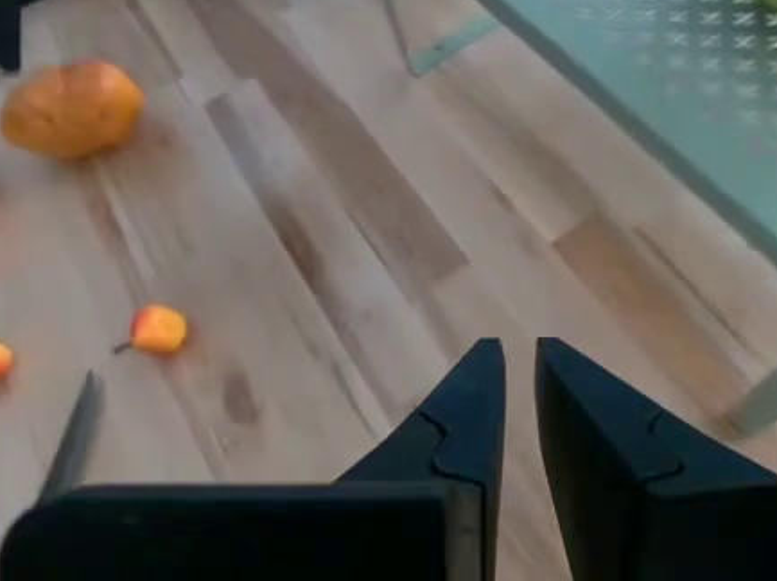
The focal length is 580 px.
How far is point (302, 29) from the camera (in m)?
0.45
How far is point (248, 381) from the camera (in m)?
0.33
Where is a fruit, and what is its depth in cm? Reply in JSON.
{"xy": [70, 113], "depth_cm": 37.9}
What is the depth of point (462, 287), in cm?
34.1
